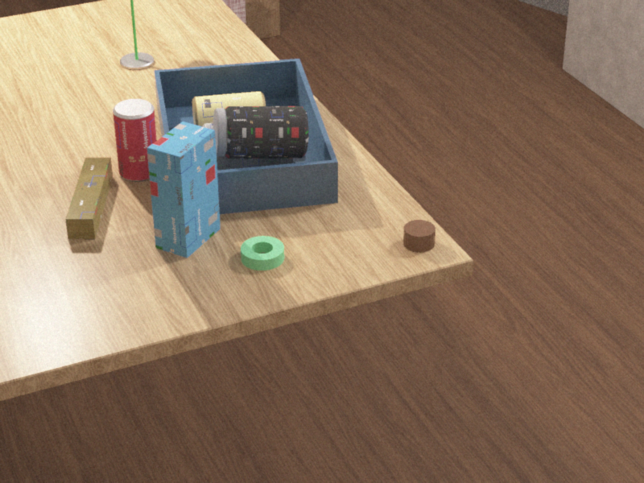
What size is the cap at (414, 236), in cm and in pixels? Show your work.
Actual size ≈ 4.7 cm
Endpoints: (403, 236), (435, 236)
Size in pixels = 435 − 403 = 32 px
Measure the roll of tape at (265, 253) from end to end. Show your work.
Actual size ≈ 6.3 cm
Endpoints: (241, 253), (283, 253)
Size in pixels = 283 − 241 = 42 px
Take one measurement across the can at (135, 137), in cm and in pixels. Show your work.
Actual size ≈ 13.4 cm
Endpoints: (132, 99), (139, 181)
Size in pixels = √((139 − 132)² + (181 − 99)²) = 82 px
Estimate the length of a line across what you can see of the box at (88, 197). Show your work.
Actual size ≈ 5.1 cm
Endpoints: (73, 194), (105, 202)
Size in pixels = √((105 − 73)² + (202 − 194)²) = 33 px
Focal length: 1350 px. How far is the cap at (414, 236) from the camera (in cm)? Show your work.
Distance = focal length × actual size / size in pixels = 1350 × 4.7 / 32 = 198.3 cm
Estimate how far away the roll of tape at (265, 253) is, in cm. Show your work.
Distance = focal length × actual size / size in pixels = 1350 × 6.3 / 42 = 202.5 cm
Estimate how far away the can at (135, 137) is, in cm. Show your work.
Distance = focal length × actual size / size in pixels = 1350 × 13.4 / 82 = 220.6 cm
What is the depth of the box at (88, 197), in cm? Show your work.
Distance = focal length × actual size / size in pixels = 1350 × 5.1 / 33 = 208.6 cm
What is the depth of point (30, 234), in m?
2.083
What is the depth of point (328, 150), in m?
2.147
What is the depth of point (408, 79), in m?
4.339
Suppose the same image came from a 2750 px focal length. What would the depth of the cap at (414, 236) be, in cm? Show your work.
Distance = focal length × actual size / size in pixels = 2750 × 4.7 / 32 = 403.9 cm
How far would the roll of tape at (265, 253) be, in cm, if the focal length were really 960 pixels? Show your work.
Distance = focal length × actual size / size in pixels = 960 × 6.3 / 42 = 144.0 cm
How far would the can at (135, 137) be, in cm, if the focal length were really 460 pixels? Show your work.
Distance = focal length × actual size / size in pixels = 460 × 13.4 / 82 = 75.2 cm
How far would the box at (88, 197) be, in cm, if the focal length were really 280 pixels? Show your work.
Distance = focal length × actual size / size in pixels = 280 × 5.1 / 33 = 43.3 cm
